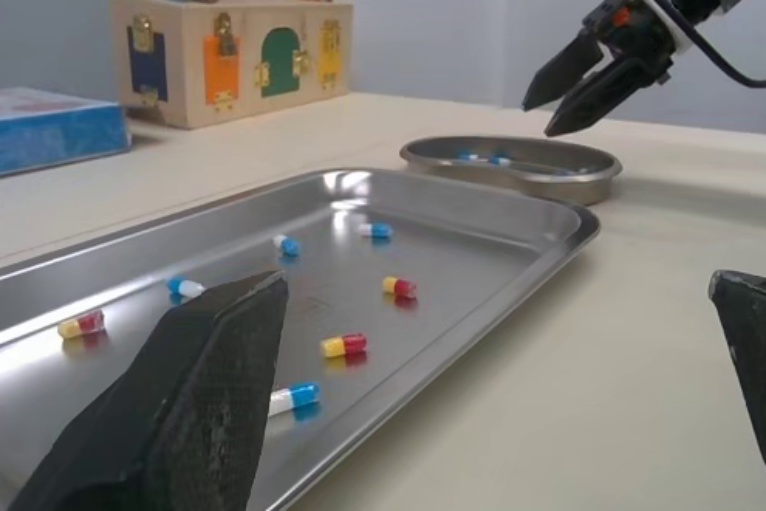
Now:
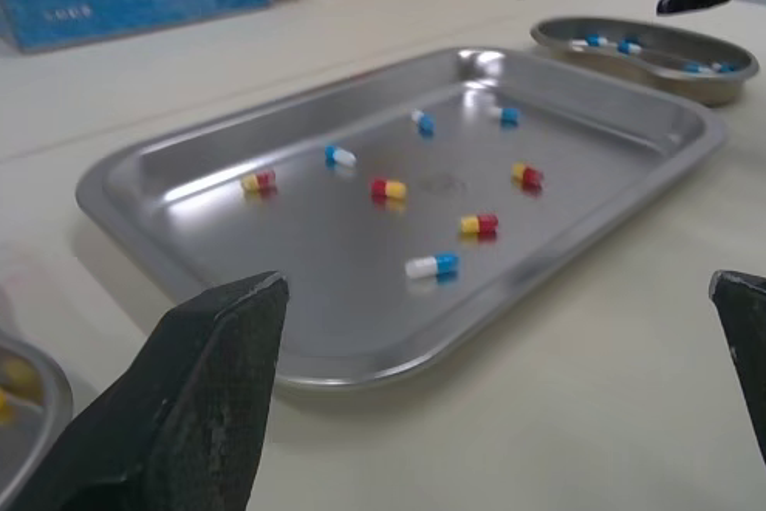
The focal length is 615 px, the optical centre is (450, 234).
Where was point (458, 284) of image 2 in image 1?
[320, 416]
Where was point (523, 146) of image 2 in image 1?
[396, 260]
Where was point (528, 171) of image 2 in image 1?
[400, 283]
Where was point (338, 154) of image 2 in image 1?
[184, 286]
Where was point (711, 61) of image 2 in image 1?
[577, 167]
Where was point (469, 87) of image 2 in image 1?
[338, 208]
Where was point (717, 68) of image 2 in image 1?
[583, 172]
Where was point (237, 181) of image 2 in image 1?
[53, 329]
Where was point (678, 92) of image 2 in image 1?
[549, 195]
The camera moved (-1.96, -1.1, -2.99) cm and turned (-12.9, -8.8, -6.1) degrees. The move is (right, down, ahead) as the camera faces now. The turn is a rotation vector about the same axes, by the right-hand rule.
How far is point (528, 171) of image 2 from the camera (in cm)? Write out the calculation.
Match in image 1: (400, 283)
Lens distortion: small
Corrected for the turn = (400, 283) rotated by (12.9, 8.8, 6.1) degrees = (497, 143)
Shift in x = 497 - 528 = -31 px
Pixels from centre = 497 - 450 = 47 px
Depth = (focal length × move right - pixels from centre × move ahead) / shift = (615 × (-1.96) - 47 × (-2.99)) / (-31) = (-1205.4 - (-140.53)) / (-31) = -1064.87 / (-31) = 34.4 cm
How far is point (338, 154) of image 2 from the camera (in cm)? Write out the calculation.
Match in image 1: (184, 286)
Lens distortion: small
Corrected for the turn = (184, 286) rotated by (12.9, 8.8, 6.1) degrees = (291, 125)
Shift in x = 291 - 338 = -47 px
Pixels from centre = 291 - 450 = -159 px
Depth = (focal length × move right - pixels from centre × move ahead) / shift = (615 × (-1.96) - (-159) × (-2.99)) / (-47) = (-1205.4 - 475.41) / (-47) = -1680.81 / (-47) = 35.8 cm
